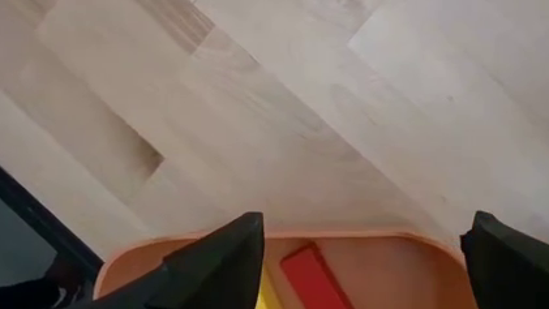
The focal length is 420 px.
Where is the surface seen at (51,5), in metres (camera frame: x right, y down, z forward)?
(-0.157, -0.106, 0.320)

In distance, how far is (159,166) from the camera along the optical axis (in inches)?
12.32

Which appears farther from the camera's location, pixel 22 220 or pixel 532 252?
pixel 22 220

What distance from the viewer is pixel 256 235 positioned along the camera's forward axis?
0.093 m

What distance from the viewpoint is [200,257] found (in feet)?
0.253

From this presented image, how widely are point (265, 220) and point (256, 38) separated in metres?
0.125

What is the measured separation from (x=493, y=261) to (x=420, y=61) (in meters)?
0.204

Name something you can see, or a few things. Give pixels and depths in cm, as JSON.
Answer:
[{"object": "orange tray", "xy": [430, 258], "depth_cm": 27.1}, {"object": "red block", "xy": [324, 299], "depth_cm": 27.7}]

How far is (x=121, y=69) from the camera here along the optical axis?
1.024ft

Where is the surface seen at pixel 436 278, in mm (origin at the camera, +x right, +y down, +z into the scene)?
(108, 83, 271)

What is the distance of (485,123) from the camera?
0.849ft

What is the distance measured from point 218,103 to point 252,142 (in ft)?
0.117

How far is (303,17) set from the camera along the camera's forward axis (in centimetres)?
28.0

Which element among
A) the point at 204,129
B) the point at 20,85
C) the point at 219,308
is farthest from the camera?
the point at 20,85

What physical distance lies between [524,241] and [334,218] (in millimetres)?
208

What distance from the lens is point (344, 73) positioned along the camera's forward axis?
0.908 ft

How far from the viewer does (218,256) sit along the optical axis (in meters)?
0.077

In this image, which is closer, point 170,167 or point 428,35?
point 428,35
